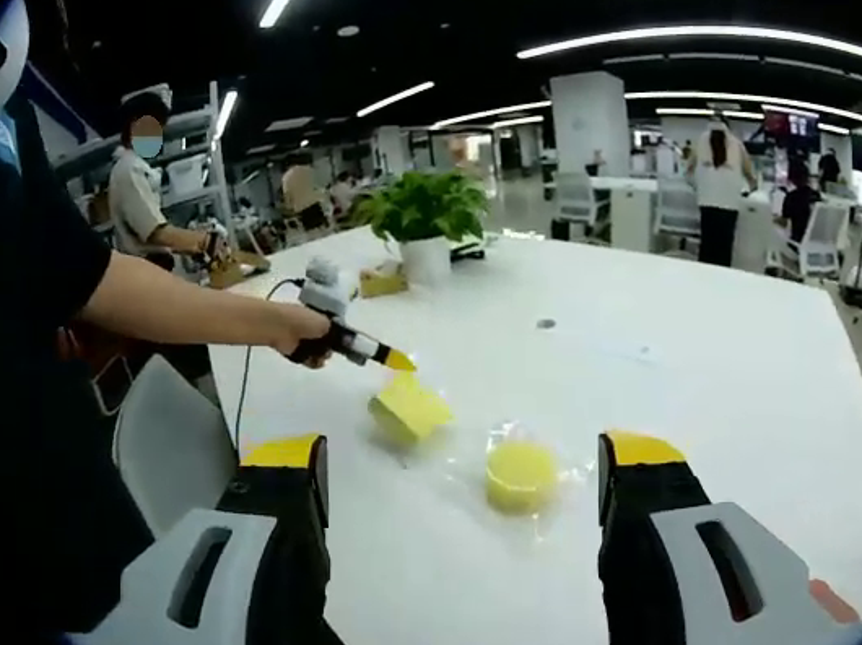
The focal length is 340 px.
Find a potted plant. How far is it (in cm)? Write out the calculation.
Location: (423, 212)
Edges: (398, 243), (471, 181)
Span in the image = √((471 - 398)² + (243 - 181)²) = 96 px
Actual span ≈ 26.8 cm
Distance = focal length · actual span / span in the image = 340 · 26.8 / 96 = 94.9 cm
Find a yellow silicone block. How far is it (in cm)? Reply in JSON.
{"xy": [521, 468], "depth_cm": 31.7}
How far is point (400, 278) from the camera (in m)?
0.93
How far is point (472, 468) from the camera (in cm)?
36.6
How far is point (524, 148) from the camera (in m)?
5.59
